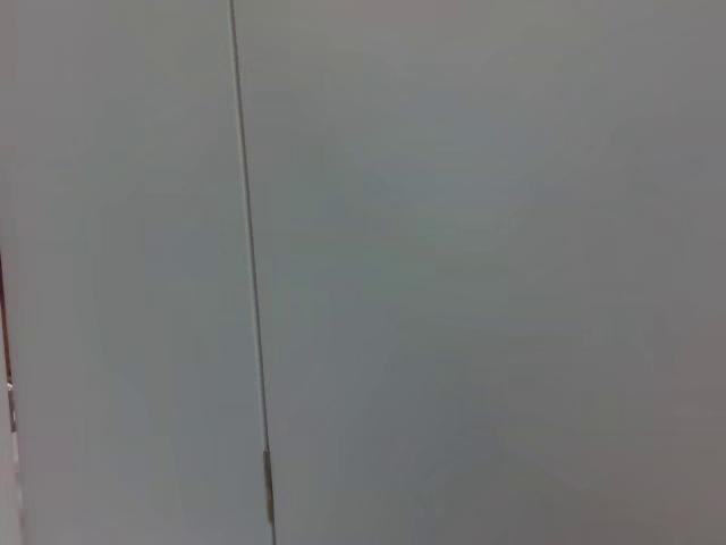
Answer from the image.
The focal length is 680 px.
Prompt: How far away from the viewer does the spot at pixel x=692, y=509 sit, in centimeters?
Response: Around 27.8 centimeters

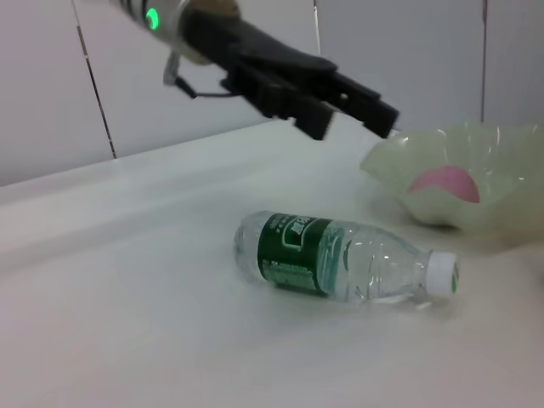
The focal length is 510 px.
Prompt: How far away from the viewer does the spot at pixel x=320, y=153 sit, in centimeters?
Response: Around 75.7 centimeters

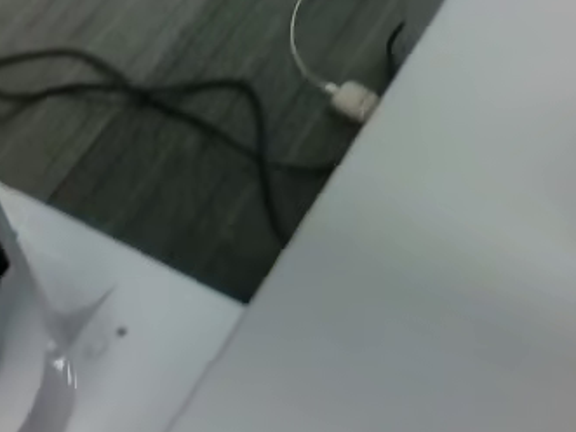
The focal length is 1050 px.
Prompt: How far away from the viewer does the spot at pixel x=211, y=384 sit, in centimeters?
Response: Around 29.1 centimeters

